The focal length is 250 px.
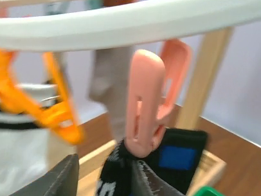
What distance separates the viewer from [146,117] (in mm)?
118

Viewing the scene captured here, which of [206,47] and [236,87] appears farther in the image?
[236,87]

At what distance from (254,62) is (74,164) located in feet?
2.383

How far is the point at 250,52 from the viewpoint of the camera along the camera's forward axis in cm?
73.4

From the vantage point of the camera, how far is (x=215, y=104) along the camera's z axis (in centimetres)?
86.8

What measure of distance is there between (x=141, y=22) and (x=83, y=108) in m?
0.686

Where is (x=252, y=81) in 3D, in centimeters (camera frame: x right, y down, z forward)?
(35.7, -4.6, 75.6)

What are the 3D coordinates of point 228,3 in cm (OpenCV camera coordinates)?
(3.9, -3.7, 10.5)

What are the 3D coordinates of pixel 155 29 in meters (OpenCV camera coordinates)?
(0.011, -0.030, 0.112)

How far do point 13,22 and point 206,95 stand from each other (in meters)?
0.470

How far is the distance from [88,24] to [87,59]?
61.3 centimetres

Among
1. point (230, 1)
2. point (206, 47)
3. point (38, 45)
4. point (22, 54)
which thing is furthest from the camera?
point (22, 54)

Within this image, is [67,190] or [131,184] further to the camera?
[131,184]

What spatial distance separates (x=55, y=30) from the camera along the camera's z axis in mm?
122

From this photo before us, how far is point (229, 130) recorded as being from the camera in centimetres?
85.4

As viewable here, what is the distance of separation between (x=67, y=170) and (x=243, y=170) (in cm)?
64.1

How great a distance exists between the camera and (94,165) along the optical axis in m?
0.585

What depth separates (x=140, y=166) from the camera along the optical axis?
122mm

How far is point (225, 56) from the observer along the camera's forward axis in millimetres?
791

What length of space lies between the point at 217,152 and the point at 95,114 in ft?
1.269

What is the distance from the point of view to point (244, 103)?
0.792 meters

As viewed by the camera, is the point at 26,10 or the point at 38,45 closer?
the point at 38,45

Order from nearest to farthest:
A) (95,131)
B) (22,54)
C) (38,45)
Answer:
(38,45) → (22,54) → (95,131)
